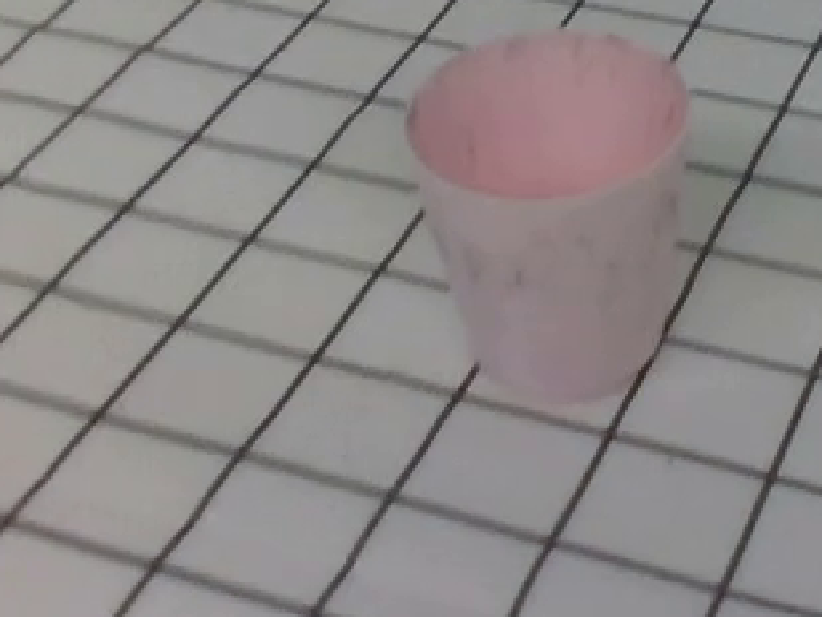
Looking at the picture, what's the actual width of the cup (mm)?
69
how long is the thing, the cup
Report lengths in mm.
109
